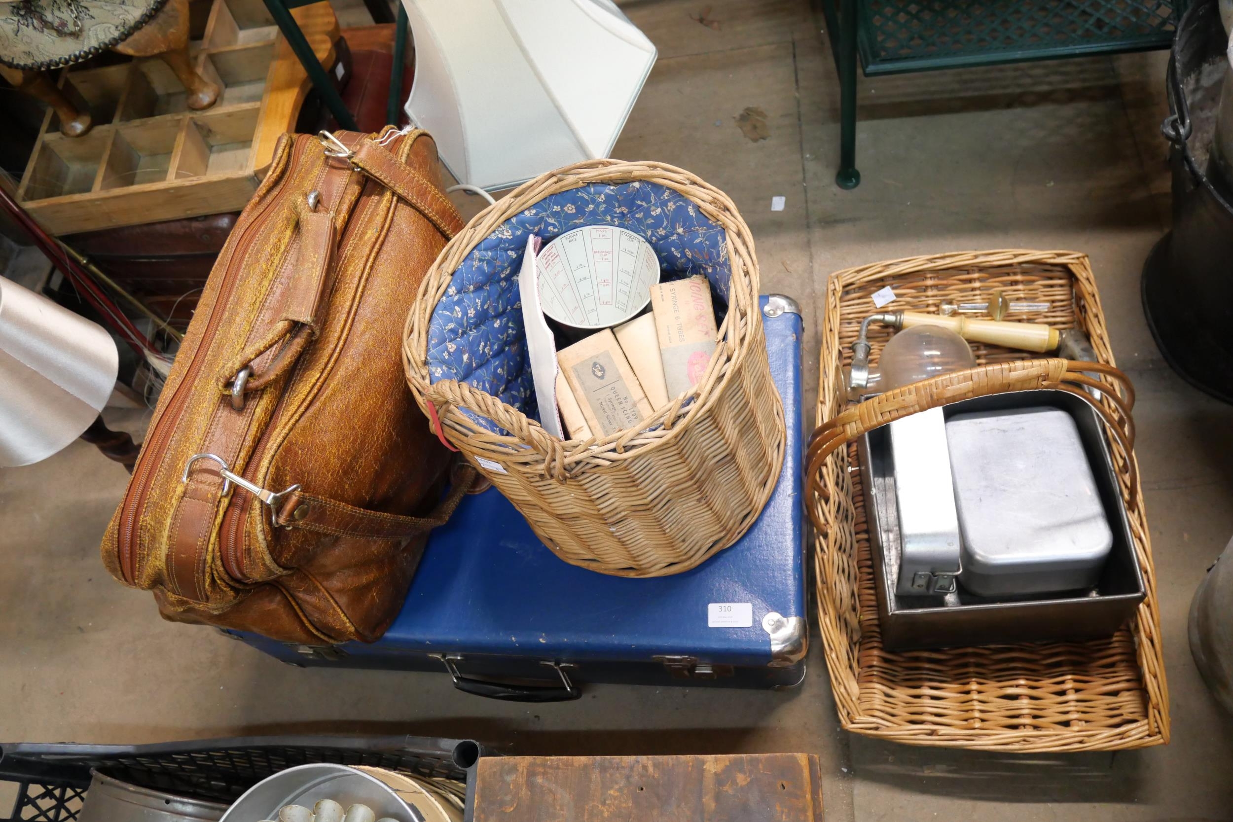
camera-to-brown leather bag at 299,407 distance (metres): 0.980
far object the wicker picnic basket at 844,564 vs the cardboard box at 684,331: wicker picnic basket
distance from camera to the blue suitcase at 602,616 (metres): 1.139
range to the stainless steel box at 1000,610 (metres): 1.085
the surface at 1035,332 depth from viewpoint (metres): 1.303
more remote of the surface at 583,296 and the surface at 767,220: surface at 767,220
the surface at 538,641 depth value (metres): 1.140
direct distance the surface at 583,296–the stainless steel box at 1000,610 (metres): 0.533
